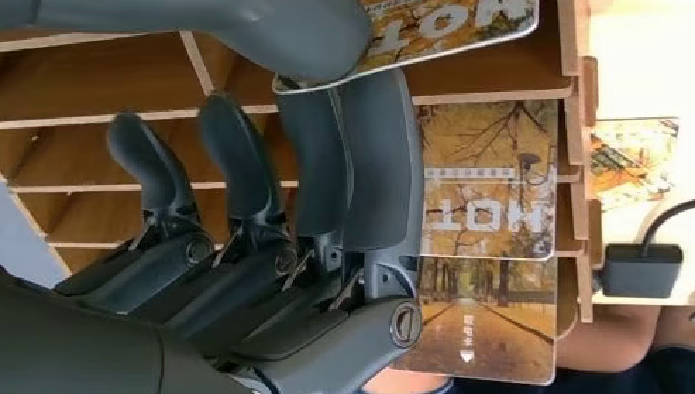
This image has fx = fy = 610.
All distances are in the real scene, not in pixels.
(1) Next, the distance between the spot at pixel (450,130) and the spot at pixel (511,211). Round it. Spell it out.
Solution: one inch
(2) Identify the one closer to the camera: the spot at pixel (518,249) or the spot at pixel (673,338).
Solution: the spot at pixel (518,249)
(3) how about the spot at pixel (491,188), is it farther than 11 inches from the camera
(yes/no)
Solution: no
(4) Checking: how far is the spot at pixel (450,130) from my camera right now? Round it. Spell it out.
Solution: six inches
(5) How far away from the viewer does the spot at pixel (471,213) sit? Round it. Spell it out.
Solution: six inches
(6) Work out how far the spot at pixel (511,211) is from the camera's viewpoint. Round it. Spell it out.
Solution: six inches
